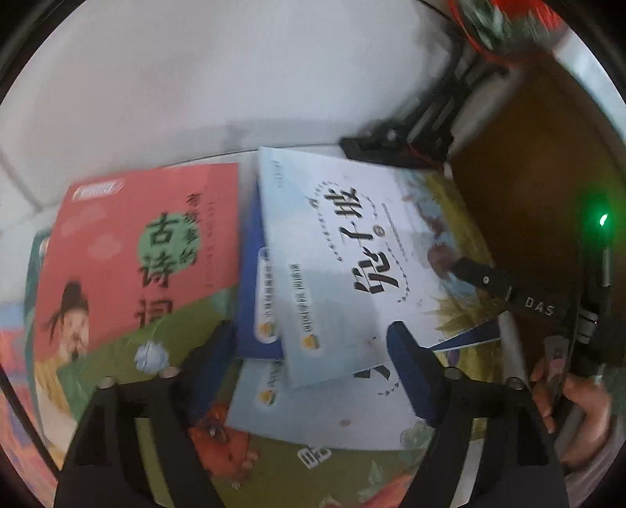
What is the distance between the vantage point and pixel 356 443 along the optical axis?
109mm

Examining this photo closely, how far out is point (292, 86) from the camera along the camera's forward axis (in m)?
0.144

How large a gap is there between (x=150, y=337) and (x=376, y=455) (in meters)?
0.154

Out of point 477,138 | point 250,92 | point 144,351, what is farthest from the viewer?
point 477,138

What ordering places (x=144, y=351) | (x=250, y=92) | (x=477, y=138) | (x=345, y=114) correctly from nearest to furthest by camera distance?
(x=144, y=351), (x=250, y=92), (x=345, y=114), (x=477, y=138)

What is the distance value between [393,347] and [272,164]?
0.503ft

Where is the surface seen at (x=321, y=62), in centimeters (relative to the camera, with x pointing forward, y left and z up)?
(12.8, -0.8, 14.1)

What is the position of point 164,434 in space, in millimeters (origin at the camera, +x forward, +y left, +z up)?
(45, 41, -49)

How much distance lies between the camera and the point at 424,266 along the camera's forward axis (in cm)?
17.5

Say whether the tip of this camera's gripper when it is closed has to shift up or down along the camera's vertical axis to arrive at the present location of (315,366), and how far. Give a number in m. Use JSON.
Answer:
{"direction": "down", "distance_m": 0.022}

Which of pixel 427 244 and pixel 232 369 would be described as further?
pixel 427 244

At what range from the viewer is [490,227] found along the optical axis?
22.7 centimetres

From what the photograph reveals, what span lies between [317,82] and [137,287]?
190 millimetres

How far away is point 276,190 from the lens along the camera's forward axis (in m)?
0.165

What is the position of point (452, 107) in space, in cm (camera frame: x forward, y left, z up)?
(17.3, -14.2, 15.3)

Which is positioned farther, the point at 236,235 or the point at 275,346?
the point at 236,235

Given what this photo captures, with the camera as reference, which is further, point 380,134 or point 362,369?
point 380,134

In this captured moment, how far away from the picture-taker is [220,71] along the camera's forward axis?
11.2 cm

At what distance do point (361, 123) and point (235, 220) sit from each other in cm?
14.9

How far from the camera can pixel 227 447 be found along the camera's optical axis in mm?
93

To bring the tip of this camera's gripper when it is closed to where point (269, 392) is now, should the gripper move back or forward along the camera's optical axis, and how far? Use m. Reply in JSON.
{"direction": "back", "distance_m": 0.021}

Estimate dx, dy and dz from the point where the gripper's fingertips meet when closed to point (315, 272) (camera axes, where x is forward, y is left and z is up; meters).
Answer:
(0.014, -0.003, 0.028)

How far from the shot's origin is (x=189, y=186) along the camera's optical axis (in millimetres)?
160

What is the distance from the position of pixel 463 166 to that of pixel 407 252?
0.193 meters

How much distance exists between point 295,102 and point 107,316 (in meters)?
0.203

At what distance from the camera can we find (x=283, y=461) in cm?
9.7

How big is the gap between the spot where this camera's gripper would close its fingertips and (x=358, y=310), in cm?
3.2
